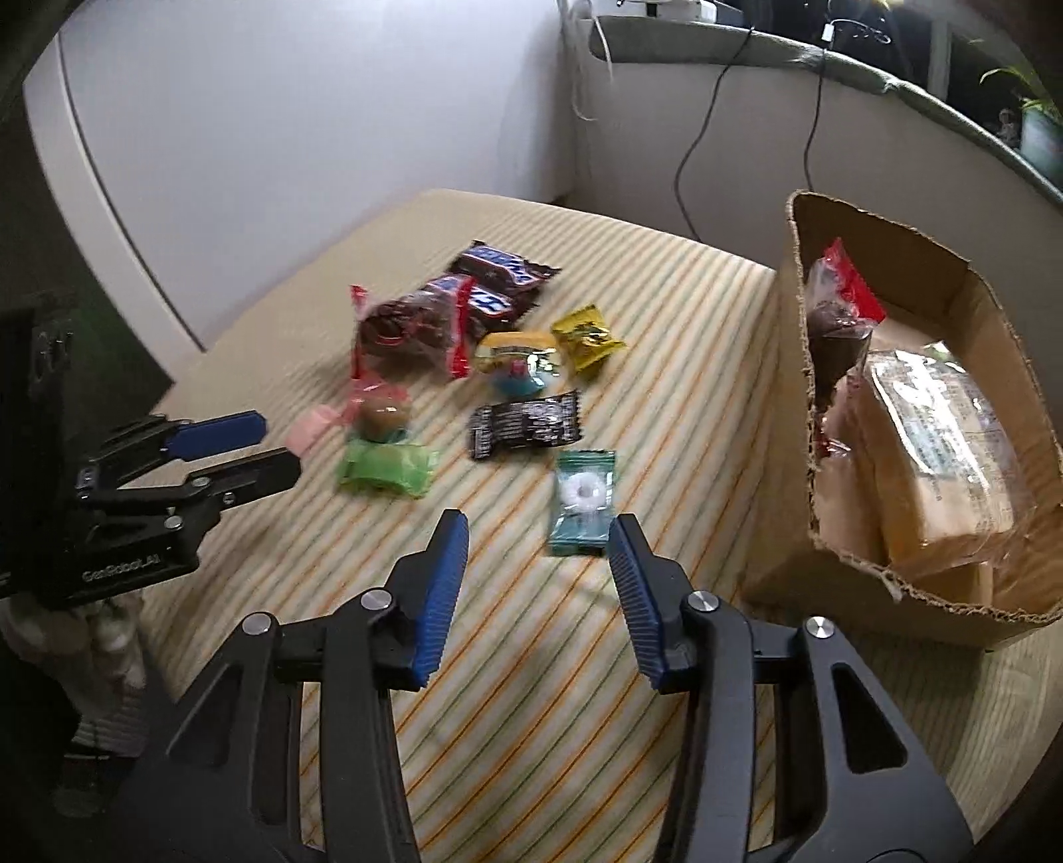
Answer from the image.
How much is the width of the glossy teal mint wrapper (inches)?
1.0 inches
